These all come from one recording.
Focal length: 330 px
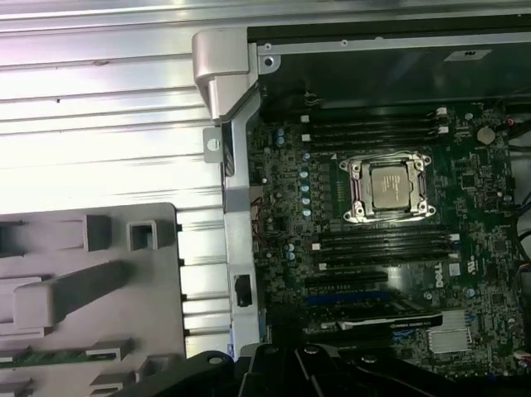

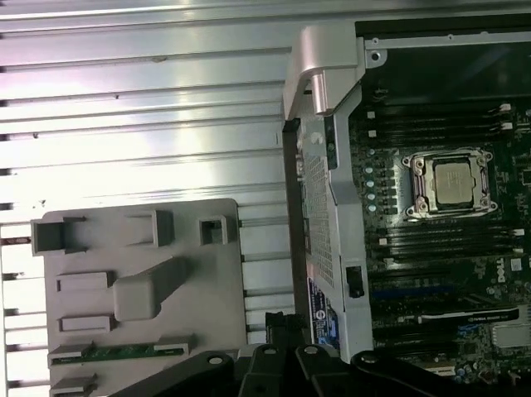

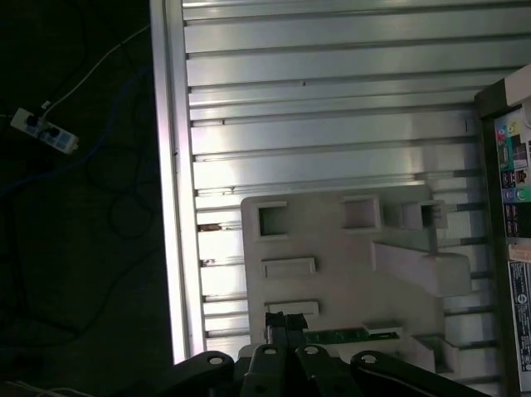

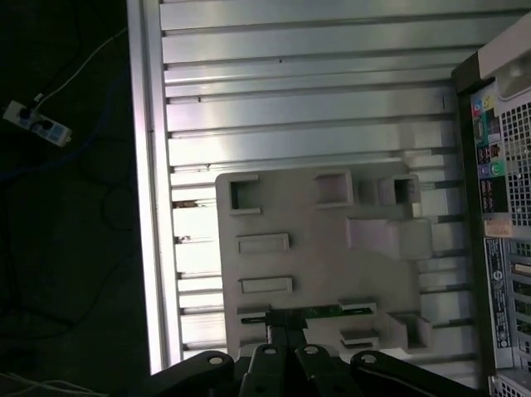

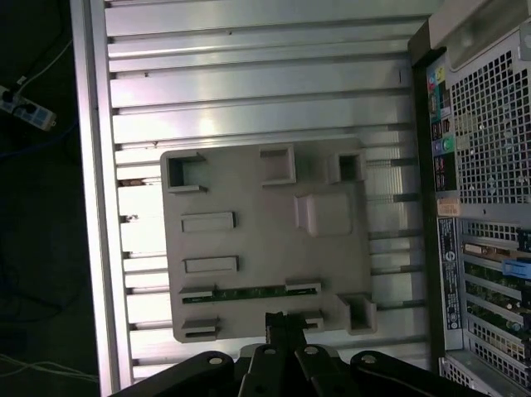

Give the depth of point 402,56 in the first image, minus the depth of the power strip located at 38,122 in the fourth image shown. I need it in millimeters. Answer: -918 mm
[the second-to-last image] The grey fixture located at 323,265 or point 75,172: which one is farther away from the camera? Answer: Point 75,172
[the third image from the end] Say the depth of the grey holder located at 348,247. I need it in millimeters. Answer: 364 mm
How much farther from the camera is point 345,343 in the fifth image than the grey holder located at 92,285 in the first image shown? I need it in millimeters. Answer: 67 mm
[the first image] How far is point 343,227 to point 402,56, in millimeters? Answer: 181 mm
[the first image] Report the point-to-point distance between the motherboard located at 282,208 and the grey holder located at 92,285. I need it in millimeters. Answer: 198 mm
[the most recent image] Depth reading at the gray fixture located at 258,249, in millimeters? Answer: 352 mm
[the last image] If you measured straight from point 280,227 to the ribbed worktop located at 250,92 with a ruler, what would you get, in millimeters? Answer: 152 mm
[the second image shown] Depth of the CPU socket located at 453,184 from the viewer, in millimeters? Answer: 354 mm
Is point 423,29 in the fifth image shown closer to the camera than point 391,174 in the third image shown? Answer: Yes
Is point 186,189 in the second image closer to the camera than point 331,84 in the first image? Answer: No
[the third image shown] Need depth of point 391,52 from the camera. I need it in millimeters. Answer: 381 mm
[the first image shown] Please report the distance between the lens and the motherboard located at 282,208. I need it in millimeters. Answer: 356 mm
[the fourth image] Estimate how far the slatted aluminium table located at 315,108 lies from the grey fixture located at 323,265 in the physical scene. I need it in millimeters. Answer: 177 mm
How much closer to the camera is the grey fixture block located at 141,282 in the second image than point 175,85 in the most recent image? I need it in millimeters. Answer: 133 mm
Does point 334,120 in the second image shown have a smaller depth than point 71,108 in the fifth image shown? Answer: Yes
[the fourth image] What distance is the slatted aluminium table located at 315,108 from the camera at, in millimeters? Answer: 376 mm
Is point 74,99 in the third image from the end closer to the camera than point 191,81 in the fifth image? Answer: No
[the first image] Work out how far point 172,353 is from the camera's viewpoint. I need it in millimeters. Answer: 361 mm
